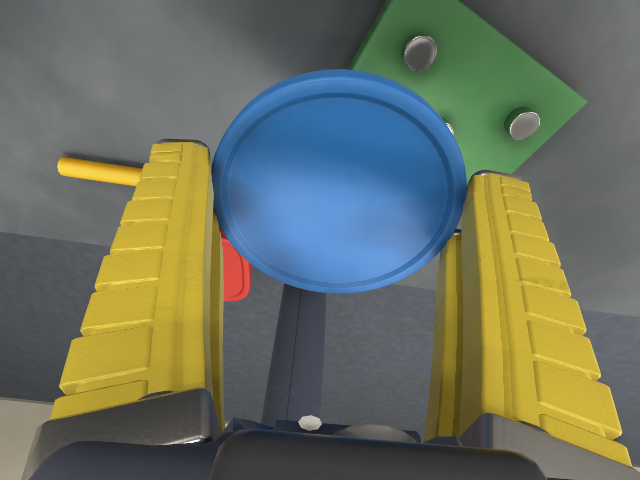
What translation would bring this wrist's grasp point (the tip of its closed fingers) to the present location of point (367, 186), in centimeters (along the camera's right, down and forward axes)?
(1.2, -0.6, -1.0)

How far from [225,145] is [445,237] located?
0.320 feet

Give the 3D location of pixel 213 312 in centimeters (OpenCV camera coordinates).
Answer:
(-3.4, 2.3, 10.9)

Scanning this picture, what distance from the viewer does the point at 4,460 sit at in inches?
94.85

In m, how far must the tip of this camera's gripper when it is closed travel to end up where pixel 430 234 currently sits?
0.044

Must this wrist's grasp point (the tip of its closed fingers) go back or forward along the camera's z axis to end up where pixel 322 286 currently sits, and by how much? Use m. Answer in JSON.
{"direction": "forward", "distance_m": 0.026}

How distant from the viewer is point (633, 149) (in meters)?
0.268

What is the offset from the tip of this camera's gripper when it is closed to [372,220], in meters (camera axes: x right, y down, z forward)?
(0.016, 0.007, 0.000)

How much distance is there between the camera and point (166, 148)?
12.2 cm

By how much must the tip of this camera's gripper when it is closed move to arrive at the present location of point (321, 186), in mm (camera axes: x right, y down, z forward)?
(-6, -6, -9)

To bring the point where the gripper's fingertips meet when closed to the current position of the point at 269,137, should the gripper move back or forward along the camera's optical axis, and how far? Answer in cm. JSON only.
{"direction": "back", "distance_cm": 2.1}

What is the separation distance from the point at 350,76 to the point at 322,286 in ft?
0.325

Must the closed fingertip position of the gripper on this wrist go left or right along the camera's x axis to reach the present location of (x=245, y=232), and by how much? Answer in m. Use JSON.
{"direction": "left", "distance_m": 0.040}

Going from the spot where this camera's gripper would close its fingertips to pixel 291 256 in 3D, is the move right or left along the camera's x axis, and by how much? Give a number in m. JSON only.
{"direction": "left", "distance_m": 0.020}

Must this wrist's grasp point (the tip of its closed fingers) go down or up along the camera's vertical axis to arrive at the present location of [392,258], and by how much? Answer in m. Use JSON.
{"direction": "down", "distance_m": 0.024}

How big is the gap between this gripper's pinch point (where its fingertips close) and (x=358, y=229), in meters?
0.015

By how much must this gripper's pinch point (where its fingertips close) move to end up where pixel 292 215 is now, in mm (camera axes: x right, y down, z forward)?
(-19, 5, 1)

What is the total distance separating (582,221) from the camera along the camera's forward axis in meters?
0.315

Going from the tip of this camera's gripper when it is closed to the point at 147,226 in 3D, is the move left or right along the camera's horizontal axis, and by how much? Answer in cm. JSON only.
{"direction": "left", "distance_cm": 5.2}

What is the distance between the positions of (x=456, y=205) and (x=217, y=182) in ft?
0.315
